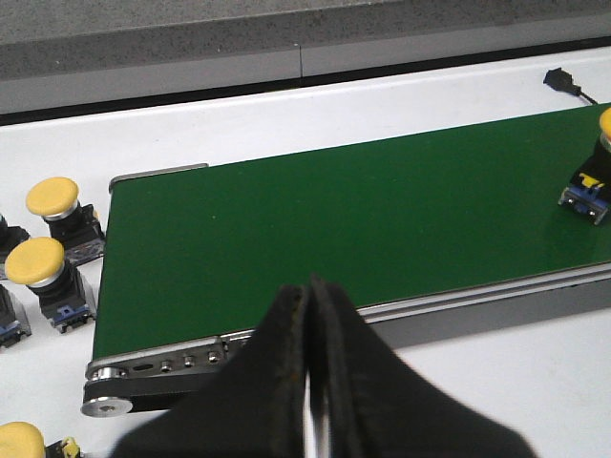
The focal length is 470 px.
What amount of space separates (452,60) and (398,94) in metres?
0.09

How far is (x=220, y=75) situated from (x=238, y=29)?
0.07 meters

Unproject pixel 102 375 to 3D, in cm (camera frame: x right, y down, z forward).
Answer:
(-11.8, 9.7, 27.3)

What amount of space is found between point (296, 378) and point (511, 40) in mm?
597

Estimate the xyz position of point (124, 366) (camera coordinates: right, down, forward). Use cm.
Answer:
(-10.8, 9.5, 28.1)

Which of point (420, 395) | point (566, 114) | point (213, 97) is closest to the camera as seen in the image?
point (420, 395)

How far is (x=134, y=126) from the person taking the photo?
526mm

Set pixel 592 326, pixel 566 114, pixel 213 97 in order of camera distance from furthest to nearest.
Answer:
1. pixel 213 97
2. pixel 566 114
3. pixel 592 326

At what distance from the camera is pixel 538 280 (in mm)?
307

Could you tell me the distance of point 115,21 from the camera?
0.48 metres

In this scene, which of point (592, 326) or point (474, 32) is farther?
point (474, 32)

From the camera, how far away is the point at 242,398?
0.07 meters

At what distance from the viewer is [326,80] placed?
0.57 meters

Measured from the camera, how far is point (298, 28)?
0.50 metres

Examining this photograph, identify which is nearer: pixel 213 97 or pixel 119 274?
pixel 119 274

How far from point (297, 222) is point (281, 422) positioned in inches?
11.07

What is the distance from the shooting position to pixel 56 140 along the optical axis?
1.689ft

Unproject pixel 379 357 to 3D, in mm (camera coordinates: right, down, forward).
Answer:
(12, 25, 79)

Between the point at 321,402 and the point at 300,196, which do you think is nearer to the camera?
the point at 321,402

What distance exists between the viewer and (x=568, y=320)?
357 mm

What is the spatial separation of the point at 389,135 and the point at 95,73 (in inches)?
12.82

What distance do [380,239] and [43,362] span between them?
26.6 centimetres

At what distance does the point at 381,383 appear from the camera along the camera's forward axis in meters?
0.07
